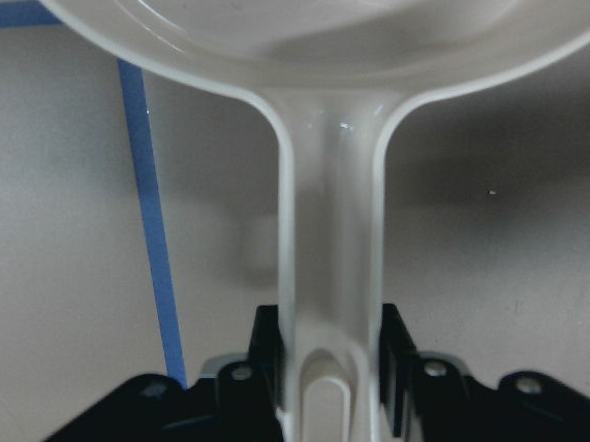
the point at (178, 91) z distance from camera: 0.21 m
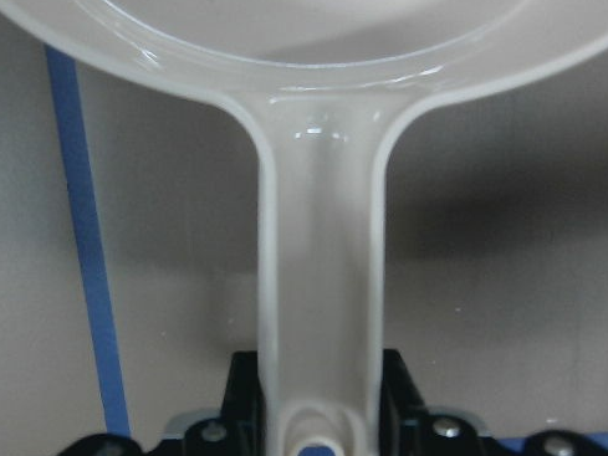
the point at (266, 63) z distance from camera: 0.18 m
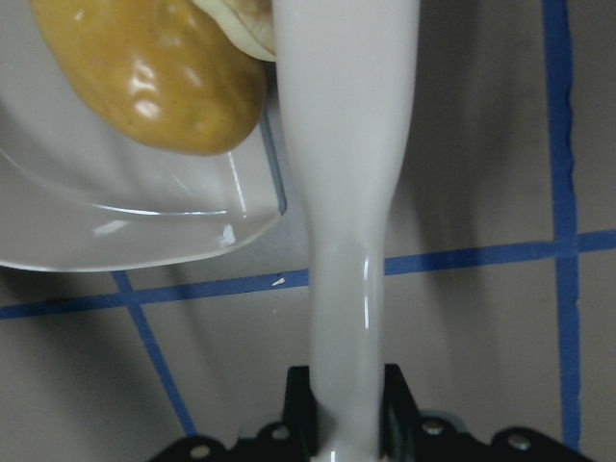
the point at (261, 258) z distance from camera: 0.24 m
